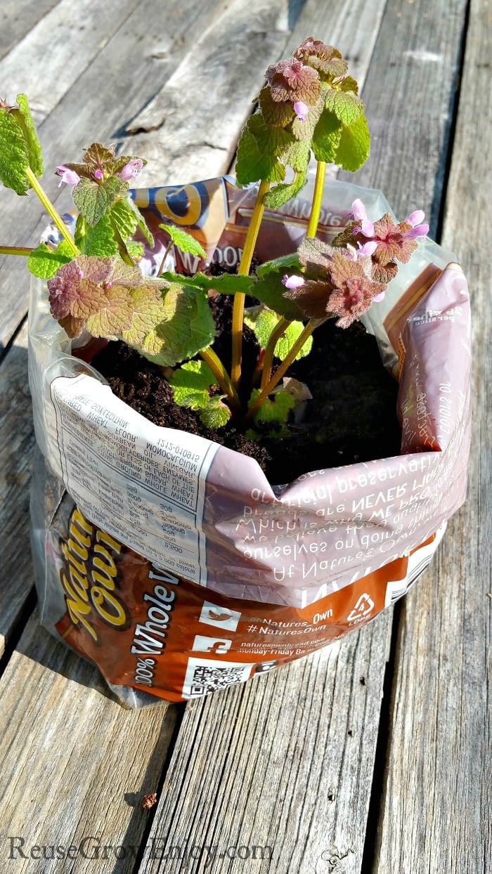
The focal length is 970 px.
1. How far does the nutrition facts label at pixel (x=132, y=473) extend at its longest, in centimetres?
8.3cm
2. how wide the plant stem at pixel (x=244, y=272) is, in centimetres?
0.3cm
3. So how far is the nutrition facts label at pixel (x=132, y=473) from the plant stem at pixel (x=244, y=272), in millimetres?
95mm
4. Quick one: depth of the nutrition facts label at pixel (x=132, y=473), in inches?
12.3in
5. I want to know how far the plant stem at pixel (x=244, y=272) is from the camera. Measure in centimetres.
36.1cm
